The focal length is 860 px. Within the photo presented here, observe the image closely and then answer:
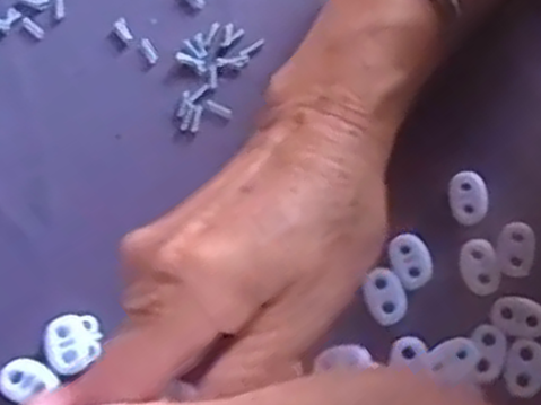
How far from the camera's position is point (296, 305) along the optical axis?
0.264 metres

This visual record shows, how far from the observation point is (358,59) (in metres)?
0.302

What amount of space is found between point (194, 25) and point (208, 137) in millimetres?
55

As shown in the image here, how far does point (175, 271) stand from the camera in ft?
0.841

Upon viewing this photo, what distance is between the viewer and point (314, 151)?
28.9 cm

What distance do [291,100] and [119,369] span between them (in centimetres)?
10.7

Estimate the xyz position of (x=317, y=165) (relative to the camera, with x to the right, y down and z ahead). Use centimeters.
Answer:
(1.6, -1.2, 28.3)

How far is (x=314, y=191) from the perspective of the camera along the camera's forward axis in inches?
10.83

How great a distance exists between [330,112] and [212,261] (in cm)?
7.1

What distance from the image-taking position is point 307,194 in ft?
0.900

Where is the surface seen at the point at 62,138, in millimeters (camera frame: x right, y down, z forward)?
(-86, -28, 393)

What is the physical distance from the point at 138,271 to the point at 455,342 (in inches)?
5.02

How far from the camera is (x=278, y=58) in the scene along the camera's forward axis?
0.390 metres

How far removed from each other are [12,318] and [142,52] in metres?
0.124

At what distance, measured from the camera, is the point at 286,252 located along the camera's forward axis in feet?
0.860

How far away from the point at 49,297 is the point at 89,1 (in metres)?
0.137

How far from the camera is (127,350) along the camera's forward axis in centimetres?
25.8

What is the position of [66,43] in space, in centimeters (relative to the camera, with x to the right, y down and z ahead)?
(-8.8, -7.1, 40.9)
